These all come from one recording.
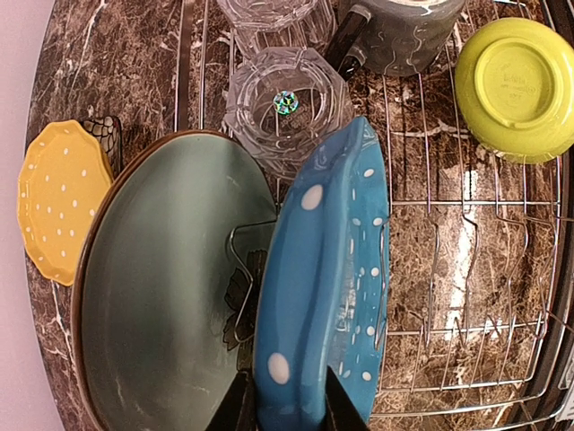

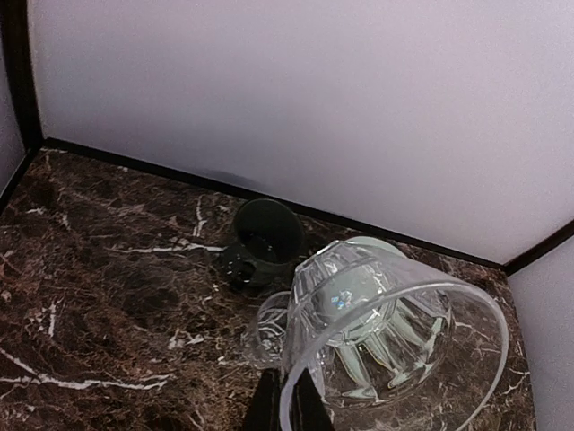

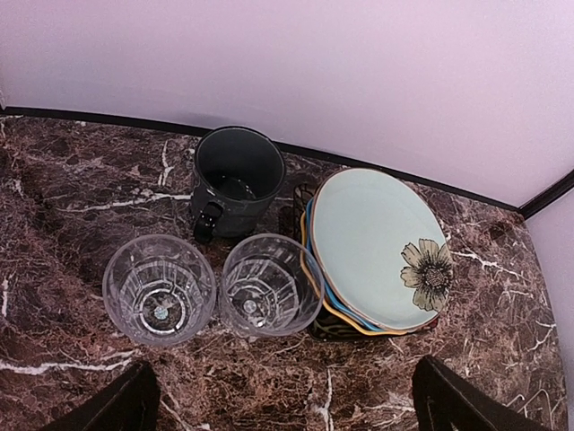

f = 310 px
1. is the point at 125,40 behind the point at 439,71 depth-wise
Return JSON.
{"answer": false}
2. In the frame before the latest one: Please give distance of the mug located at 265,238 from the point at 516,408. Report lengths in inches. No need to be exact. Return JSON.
{"answer_in": 27}
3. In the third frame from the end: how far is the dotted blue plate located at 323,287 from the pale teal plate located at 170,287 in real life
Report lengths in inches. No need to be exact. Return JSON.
{"answer_in": 3}
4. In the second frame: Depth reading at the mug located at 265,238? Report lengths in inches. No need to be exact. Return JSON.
{"answer_in": 17}
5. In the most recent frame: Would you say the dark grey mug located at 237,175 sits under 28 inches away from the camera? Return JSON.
{"answer": true}
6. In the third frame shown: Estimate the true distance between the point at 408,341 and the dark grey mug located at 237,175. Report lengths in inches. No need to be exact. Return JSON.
{"answer_in": 12}
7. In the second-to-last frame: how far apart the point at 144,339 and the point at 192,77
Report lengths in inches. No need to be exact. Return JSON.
{"answer_in": 13}
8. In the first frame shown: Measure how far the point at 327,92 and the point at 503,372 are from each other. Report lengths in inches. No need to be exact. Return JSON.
{"answer_in": 12}
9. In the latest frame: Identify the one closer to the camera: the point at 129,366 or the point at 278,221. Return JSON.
{"answer": "point at 129,366"}
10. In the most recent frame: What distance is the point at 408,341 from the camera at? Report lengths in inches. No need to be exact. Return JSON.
{"answer_in": 14}
